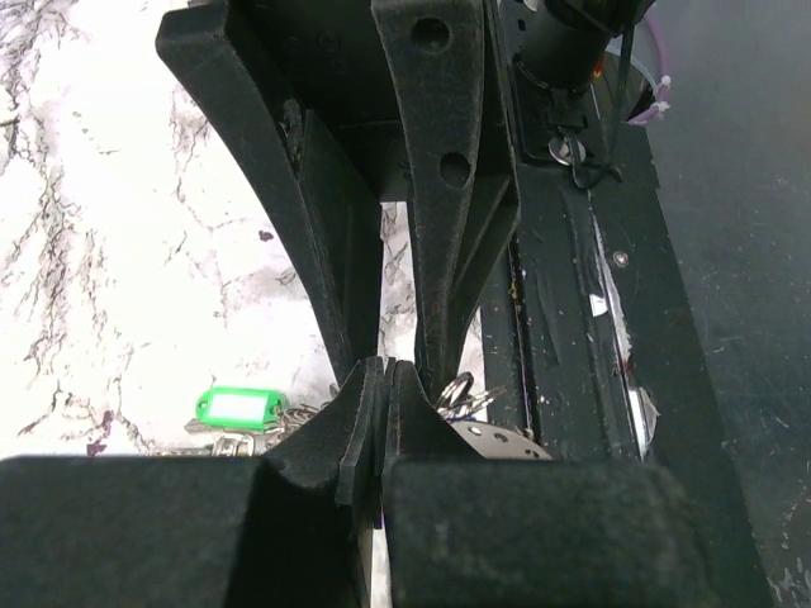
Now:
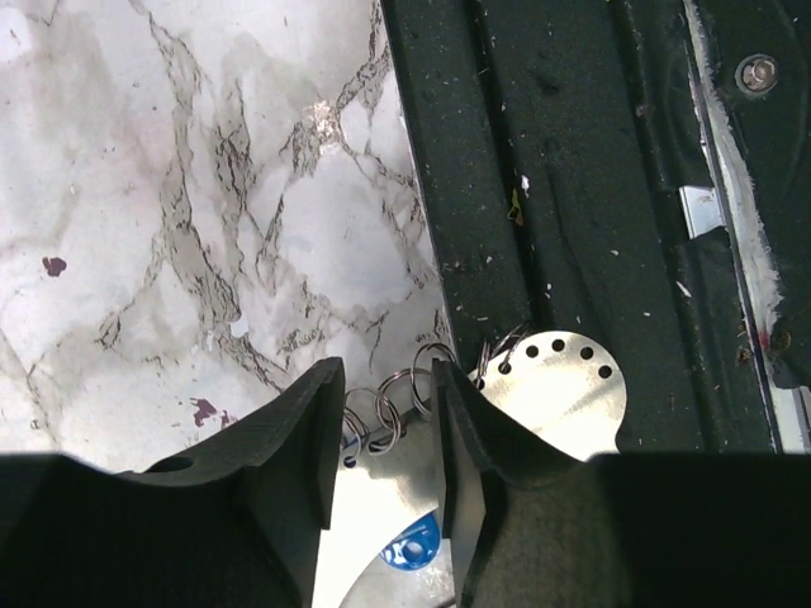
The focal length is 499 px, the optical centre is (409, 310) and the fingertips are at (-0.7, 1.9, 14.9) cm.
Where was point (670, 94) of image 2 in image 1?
[587, 257]
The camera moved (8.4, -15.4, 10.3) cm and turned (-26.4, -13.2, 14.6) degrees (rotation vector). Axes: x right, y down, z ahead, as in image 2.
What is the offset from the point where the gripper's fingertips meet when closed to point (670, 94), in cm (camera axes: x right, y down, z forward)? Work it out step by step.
Same point in image 1: (587, 257)
Lens distortion: small
Without the rotation = (587, 257) rotated by (26.4, 13.2, -14.6) degrees = (728, -117)
Shift in y = -117 - 94 = -211 px
Pixels from centre = -117 - 310 = -427 px
Depth = (focal length · move down - pixels from centre · move ahead) / shift = (499 · (-15.4) - (-427) · 10.3) / (-211) = (-7684.6 - (-4398.1)) / (-211) = -3286.5 / (-211) = 15.6 cm
Right of the camera = (x - centre x) · depth / focal length = (670 - 409) · 15.6 / 499 = 8.2 cm
Down from the camera = (y - centre y) · depth / focal length = (94 - 310) · 15.6 / 499 = -6.8 cm
From the fingertips = (right, down, depth) - fingertips = (8.2, -6.8, 15.6) - (-0.7, 1.9, 14.9) = (8.9, -8.7, 0.7) cm
Would the fingertips close on that exact spot? no
